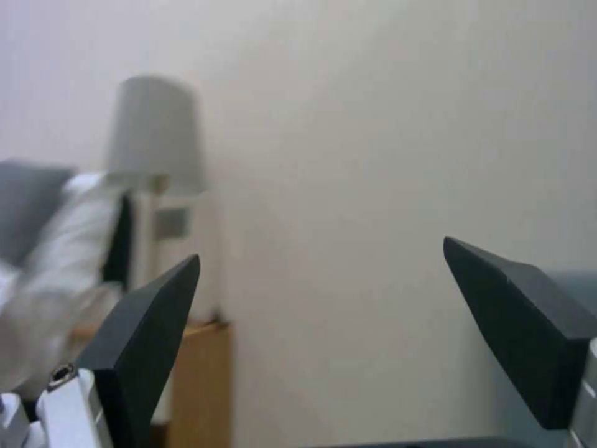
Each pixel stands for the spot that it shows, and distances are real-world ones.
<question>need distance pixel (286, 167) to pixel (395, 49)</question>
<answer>About 47.6 centimeters, straight-line.</answer>
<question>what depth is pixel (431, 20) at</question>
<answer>Around 100.1 centimeters.</answer>
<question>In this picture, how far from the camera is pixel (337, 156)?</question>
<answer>It's 106.4 centimeters away.</answer>
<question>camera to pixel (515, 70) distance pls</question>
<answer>Roughly 92.3 centimeters from the viewpoint.</answer>
